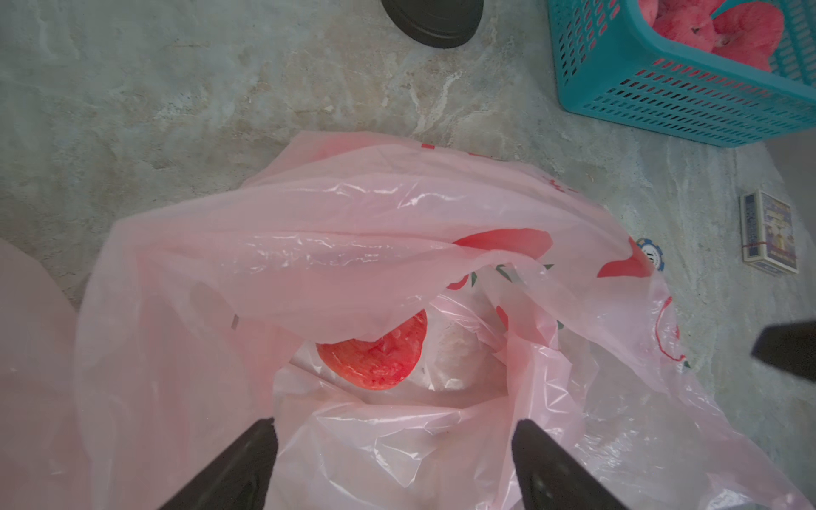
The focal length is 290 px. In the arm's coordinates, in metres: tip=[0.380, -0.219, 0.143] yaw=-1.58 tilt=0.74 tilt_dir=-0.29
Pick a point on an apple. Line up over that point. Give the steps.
Apple: at (375, 358)
Going straight down, the gripper lands at: (366, 388)
Offset right in the picture ~ 0.004 m
Offset up in the picture ~ 0.017 m
Picture right, in the arm's axes = (cos(yaw), sin(yaw)) = (cos(-1.58), sin(-1.58)) = (-0.009, -1.000)
Picture up, in the arm's axes = (-sin(yaw), cos(yaw)) = (1.000, -0.009)
Move = offset right * picture right + offset up * picture up = 0.004 * (-0.009, -1.000) + 0.017 * (1.000, -0.009) = (0.017, -0.004) m
Goal = tip + move = (0.380, -0.219) + (0.017, -0.004) = (0.397, -0.223) m
Length of the move = sqrt(0.017**2 + (-0.004)**2) = 0.017 m
Lined up before the move (within 0.02 m)? 0.017 < 0.02, so yes
